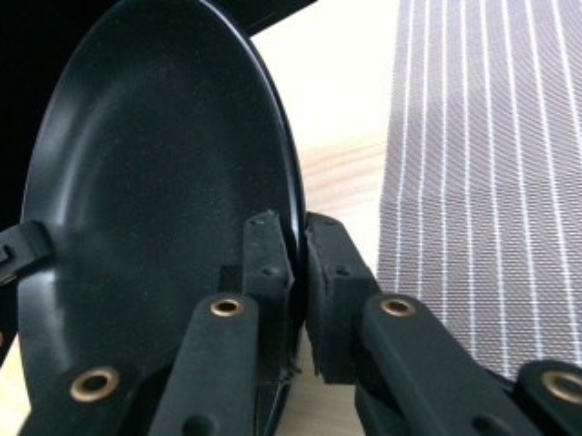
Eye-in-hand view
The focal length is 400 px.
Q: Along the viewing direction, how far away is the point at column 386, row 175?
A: 10.6 inches
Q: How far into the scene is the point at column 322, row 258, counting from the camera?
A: 3.3 inches
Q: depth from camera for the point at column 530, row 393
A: 2.2 inches
